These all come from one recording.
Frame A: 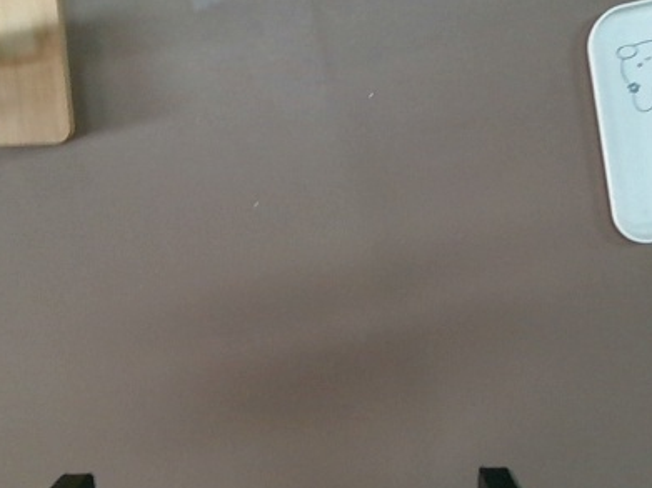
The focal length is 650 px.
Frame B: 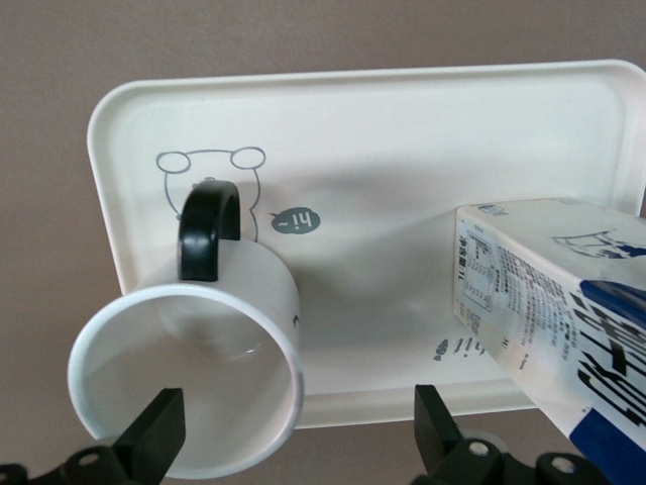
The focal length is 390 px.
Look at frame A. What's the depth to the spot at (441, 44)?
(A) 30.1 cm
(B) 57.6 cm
B
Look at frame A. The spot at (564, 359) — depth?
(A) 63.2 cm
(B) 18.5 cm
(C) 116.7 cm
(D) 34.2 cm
A
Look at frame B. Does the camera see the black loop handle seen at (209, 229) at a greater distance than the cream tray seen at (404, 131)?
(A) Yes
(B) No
B
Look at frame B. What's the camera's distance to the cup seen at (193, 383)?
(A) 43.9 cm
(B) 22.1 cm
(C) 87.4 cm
B
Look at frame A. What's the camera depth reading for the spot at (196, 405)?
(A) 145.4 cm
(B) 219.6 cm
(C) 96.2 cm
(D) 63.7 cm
D
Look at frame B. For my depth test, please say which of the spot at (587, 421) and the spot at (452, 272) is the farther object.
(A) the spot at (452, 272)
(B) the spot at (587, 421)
A
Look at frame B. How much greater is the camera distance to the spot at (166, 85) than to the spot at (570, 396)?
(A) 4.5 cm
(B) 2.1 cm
A
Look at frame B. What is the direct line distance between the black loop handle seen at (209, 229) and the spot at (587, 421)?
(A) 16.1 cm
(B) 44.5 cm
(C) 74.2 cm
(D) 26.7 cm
A
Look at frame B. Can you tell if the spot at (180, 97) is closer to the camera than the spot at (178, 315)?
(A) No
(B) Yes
B
